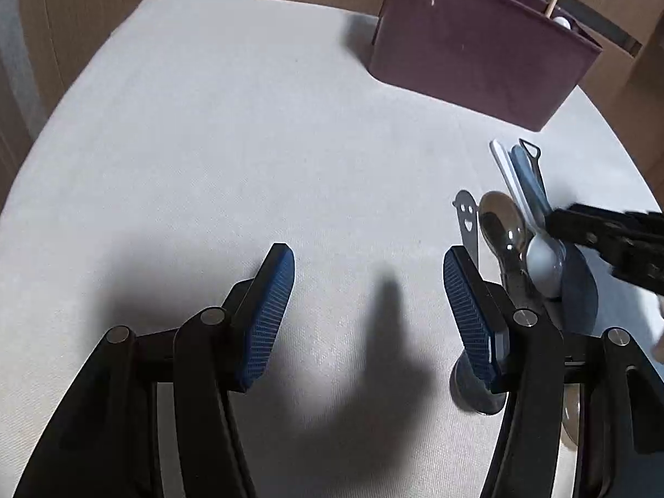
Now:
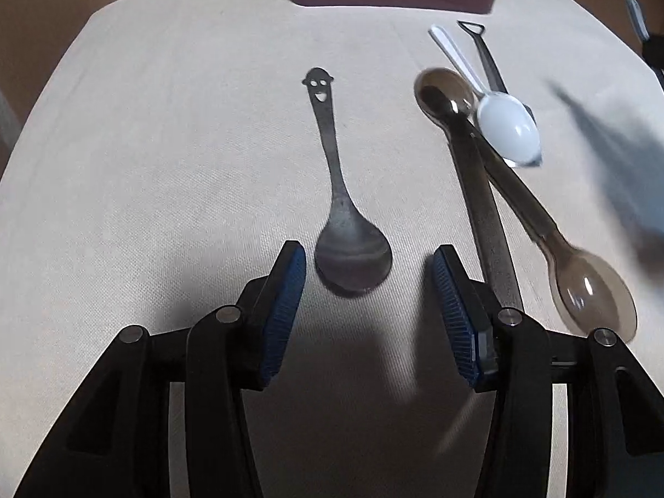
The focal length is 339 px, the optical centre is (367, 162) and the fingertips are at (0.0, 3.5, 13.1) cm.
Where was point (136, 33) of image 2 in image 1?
[200, 49]
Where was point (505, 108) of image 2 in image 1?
[551, 252]
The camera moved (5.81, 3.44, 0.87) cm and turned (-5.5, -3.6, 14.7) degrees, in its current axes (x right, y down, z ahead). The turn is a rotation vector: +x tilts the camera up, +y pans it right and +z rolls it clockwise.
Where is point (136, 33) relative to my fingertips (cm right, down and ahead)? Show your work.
Match in image 1: (200, 49)
Lens distortion: too large to triangulate
Depth ~ 22.6 cm
Right of the camera ~ -19.9 cm
Down from the camera ~ -11.1 cm
Offset = (right, down, depth) - fingertips = (-19.9, -11.1, 22.6) - (0.0, 3.5, 13.1) = (-19.9, -14.6, 9.5) cm
Would the fingertips close on that exact spot? no
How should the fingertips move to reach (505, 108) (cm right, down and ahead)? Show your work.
Match in image 1: (551, 252)
Lens distortion: too large to triangulate
Depth ~ 16.8 cm
Right of the camera ~ 7.4 cm
Down from the camera ~ -2.9 cm
Offset = (right, down, depth) - fingertips = (7.4, -2.9, 16.8) - (0.0, 3.5, 13.1) = (7.4, -6.4, 3.7) cm
Would the fingertips close on that exact spot? no
